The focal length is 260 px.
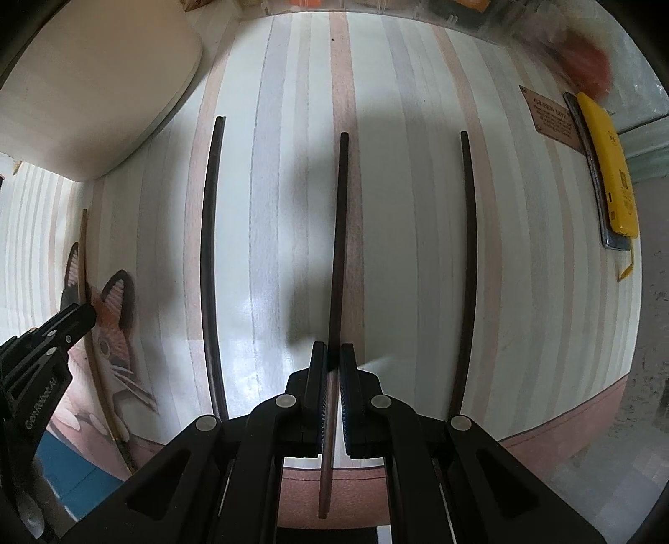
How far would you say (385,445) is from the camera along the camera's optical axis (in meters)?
0.07

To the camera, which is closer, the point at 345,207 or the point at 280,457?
the point at 280,457

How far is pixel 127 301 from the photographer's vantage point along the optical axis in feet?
0.41

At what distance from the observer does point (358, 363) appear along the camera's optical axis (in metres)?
0.13

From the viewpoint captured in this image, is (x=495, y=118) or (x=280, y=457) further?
(x=495, y=118)

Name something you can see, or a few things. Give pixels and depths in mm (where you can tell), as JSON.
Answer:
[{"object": "dark chopstick", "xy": [341, 230], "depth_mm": 126}, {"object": "brown label", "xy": [552, 117]}]

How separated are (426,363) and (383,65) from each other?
0.18 m

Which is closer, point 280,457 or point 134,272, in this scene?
point 280,457

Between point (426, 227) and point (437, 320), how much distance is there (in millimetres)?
50

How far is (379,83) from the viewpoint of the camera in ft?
0.39

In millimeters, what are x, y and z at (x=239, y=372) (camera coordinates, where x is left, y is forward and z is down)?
(52, 130, 49)

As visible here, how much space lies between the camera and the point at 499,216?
127 millimetres

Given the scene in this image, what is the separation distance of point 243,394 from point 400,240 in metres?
0.12

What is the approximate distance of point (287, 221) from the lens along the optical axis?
0.410ft

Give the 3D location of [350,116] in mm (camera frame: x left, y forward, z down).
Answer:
(-9, 121, -92)

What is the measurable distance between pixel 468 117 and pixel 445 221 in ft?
0.25

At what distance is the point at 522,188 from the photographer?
0.412 ft

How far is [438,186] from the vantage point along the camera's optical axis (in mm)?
125
